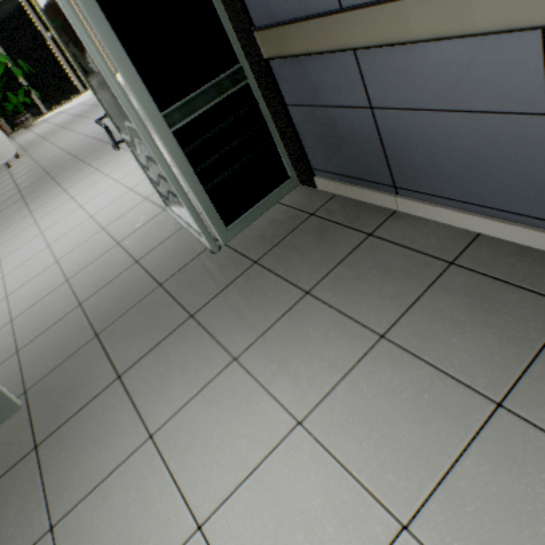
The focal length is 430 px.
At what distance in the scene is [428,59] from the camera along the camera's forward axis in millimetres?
1652

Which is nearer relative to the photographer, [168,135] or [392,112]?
[392,112]

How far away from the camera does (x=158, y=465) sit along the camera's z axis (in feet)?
6.17

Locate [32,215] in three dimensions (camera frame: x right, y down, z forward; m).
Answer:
(-3.04, -0.74, 5.24)

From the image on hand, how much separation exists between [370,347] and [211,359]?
31.3 inches

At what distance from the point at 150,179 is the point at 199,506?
2.44m

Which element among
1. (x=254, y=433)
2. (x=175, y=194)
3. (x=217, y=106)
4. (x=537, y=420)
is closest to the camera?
(x=537, y=420)

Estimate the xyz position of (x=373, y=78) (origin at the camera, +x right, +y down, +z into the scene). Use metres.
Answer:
(0.47, -0.92, 1.93)

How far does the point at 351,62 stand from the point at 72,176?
200 inches

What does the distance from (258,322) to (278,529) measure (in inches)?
37.1

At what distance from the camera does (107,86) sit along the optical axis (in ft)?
7.79

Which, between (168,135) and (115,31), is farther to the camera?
(168,135)

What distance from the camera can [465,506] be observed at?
1370 millimetres

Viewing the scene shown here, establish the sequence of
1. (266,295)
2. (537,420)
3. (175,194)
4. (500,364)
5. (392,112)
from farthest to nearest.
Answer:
(175,194) → (266,295) → (392,112) → (500,364) → (537,420)

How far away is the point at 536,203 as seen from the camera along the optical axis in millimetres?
1771

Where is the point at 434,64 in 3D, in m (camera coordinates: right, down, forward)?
(0.65, -0.84, 1.65)

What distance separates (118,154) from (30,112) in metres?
9.59

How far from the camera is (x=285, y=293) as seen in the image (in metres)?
2.34

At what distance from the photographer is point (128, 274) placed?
3.16 m

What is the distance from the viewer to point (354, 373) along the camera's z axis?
1.83 metres

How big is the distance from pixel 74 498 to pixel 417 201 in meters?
2.14

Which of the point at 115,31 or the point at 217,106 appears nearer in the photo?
the point at 115,31

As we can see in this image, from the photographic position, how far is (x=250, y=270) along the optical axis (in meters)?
2.61
